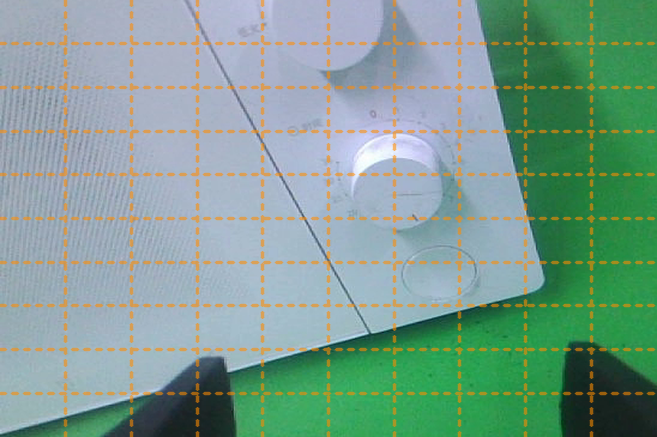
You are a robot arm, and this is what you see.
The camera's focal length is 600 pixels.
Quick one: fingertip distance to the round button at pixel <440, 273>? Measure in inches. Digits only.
6.6
